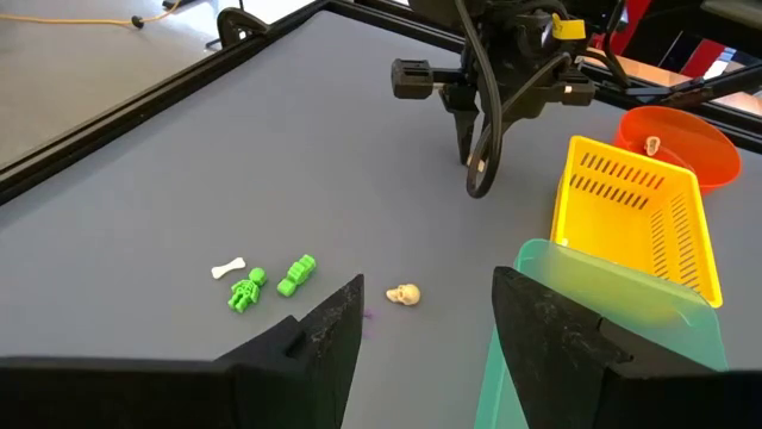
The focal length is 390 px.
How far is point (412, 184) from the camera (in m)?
0.382
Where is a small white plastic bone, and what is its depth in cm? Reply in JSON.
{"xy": [236, 263], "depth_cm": 30.2}
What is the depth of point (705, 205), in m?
0.404
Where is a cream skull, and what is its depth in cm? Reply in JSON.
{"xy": [406, 296], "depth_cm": 28.9}
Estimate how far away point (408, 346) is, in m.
0.276
